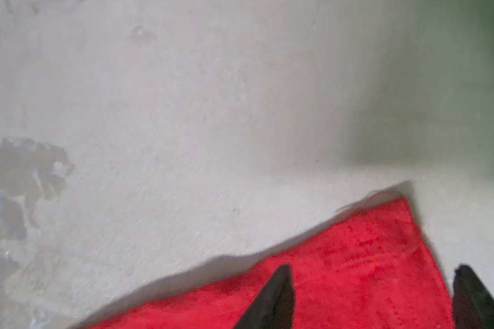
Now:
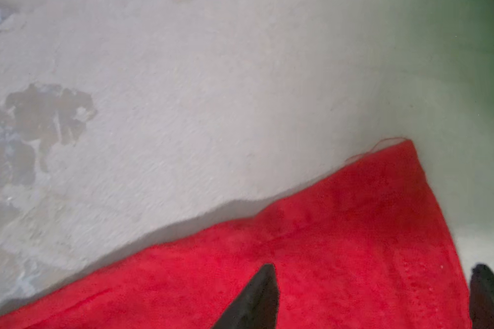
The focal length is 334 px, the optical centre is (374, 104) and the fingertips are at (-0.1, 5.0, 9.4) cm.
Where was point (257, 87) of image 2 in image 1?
[235, 137]
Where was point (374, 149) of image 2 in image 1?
[366, 201]
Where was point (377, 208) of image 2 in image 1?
[371, 264]
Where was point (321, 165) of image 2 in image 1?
[309, 220]
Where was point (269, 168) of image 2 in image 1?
[255, 223]
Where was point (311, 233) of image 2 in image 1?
[303, 290]
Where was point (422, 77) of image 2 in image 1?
[418, 122]
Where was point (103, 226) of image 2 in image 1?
[99, 279]
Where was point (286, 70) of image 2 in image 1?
[265, 118]
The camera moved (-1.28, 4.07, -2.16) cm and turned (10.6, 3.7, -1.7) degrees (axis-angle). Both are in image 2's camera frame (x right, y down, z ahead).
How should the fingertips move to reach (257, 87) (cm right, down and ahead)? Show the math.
Same point in image 1: (235, 137)
Lens distortion: small
Without the rotation = (235, 137) rotated by (-10.6, -3.7, 1.7) degrees = (201, 199)
Shift in y = 199 − 87 = 112 px
Pixels from centre = 199 − 104 = 95 px
Depth = (focal length × move down − pixels from centre × move ahead) / shift = (334 × 4.07 − 95 × (-2.16)) / 112 = (1359.38 − (-205.2)) / 112 = 1564.58 / 112 = 14.0 cm
Right of the camera = (x − centre x) × depth / focal length = (257 − 374) × 14.0 / 334 = -4.9 cm
Down from the camera = (y − centre y) × depth / focal length = (87 − 104) × 14.0 / 334 = -0.7 cm
From the fingertips = (right, down, depth) − fingertips = (-4.9, -0.7, 14.0) − (-0.1, 5.0, 9.4) = (-4.8, -5.7, 4.6) cm
Between the fingers? no
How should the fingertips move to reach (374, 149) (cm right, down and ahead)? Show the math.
Same point in image 1: (366, 201)
Lens distortion: small
Without the rotation = (366, 201) rotated by (-10.6, -3.7, 1.7) degrees = (339, 273)
Shift in y = 273 − 149 = 124 px
Pixels from centre = 273 − 104 = 169 px
Depth = (focal length × move down − pixels from centre × move ahead) / shift = (334 × 4.07 − 169 × (-2.16)) / 124 = (1359.38 − (-365.04)) / 124 = 1724.42 / 124 = 13.9 cm
Right of the camera ≈ 0.0 cm
Down from the camera ≈ 1.7 cm
From the fingertips = (right, down, depth) − fingertips = (0.0, 1.7, 13.9) − (-0.1, 5.0, 9.4) = (0.1, -3.3, 4.5) cm
Between the fingers? no
